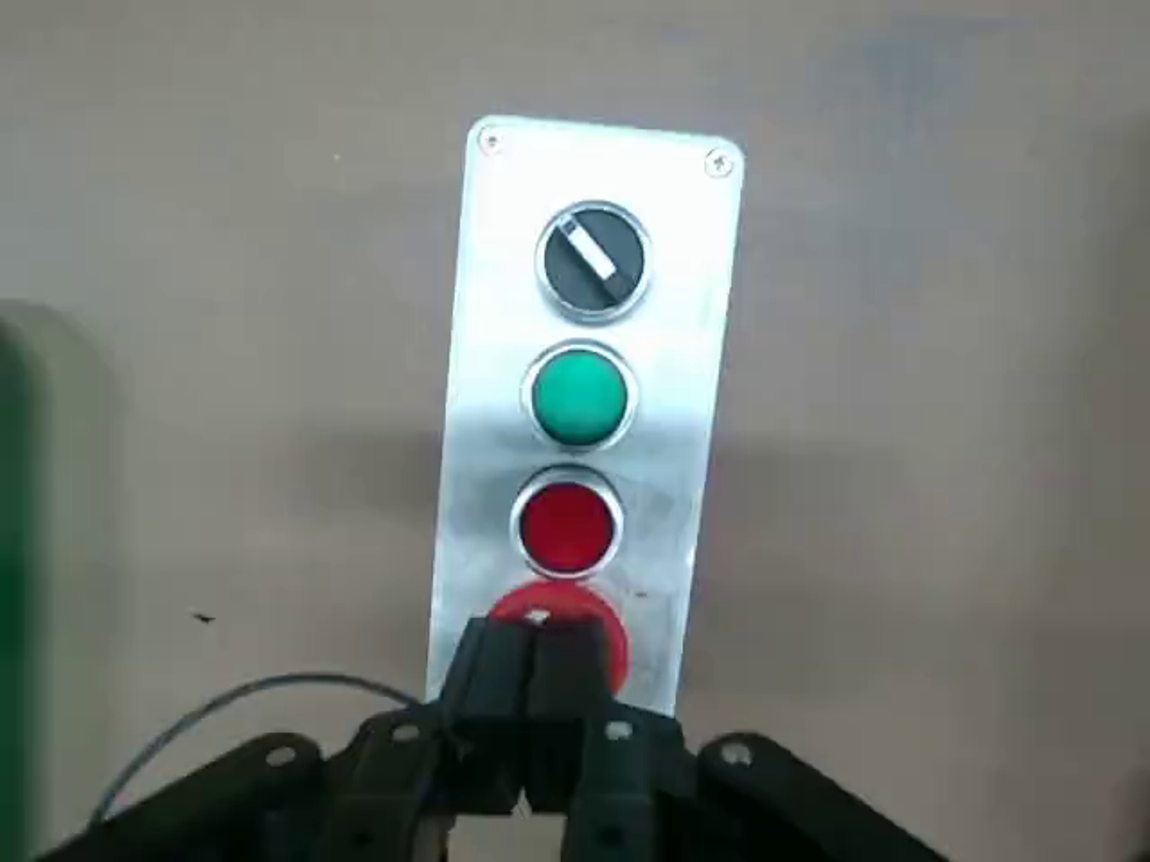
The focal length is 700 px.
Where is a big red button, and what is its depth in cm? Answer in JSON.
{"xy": [568, 600], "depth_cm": 17.5}
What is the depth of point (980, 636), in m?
0.258
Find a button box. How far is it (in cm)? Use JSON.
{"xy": [692, 360], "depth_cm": 18.1}
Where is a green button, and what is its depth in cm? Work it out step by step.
Pixel: (583, 394)
Opposite edges: (580, 351), (580, 446)
Apparent size = 446 - 351 = 95 px
True size ≈ 2.4 cm
Depth = focal length * true size / apparent size = 700 * 2.4 / 95 = 17.7 cm
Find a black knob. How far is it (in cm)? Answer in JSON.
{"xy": [593, 261], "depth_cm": 16.0}
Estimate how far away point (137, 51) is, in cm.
23.8
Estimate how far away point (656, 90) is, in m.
0.235
